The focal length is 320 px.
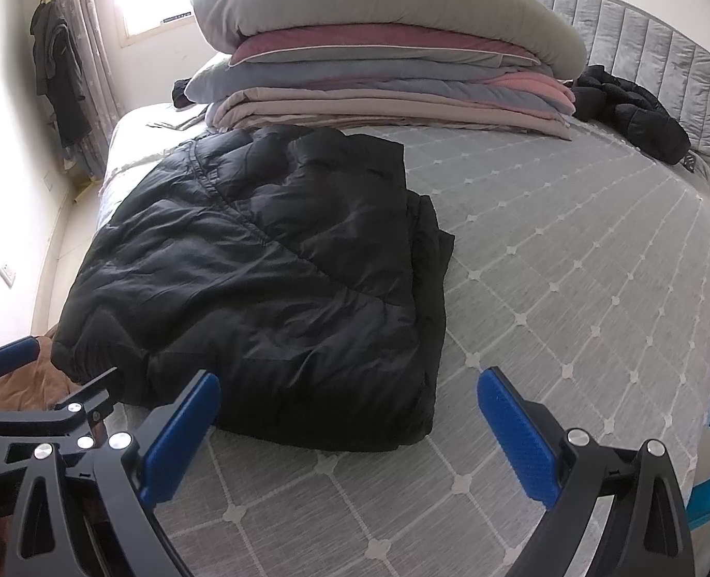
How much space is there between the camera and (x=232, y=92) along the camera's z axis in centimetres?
61.5

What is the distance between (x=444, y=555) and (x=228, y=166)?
44.0 cm

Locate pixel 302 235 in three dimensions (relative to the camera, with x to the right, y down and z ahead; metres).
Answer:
(-0.043, -0.044, 0.264)

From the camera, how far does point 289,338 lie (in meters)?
0.206

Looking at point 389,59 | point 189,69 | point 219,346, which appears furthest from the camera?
point 189,69

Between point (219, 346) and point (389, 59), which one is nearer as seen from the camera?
point (219, 346)

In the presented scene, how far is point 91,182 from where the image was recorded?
6.635ft

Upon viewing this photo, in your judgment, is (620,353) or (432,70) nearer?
(620,353)

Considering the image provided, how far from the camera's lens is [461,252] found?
404mm

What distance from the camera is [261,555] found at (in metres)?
0.178

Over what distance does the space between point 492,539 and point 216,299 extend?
0.294m

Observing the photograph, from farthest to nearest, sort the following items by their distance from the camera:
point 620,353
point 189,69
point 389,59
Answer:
point 189,69, point 389,59, point 620,353

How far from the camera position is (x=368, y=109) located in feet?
2.144

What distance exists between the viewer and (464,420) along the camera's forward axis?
0.261m

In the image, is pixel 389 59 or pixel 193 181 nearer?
pixel 193 181

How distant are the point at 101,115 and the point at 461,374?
10.010 ft

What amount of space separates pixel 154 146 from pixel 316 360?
806 mm

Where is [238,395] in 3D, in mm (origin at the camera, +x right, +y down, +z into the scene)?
(-76, 69, 191)

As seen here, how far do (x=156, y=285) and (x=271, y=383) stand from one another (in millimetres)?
132

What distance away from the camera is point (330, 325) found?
0.704 ft

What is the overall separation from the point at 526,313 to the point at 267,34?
29.71 inches

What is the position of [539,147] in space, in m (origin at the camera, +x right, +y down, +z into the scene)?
(0.474, -0.363, 0.666)

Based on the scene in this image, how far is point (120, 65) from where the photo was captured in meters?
1.648
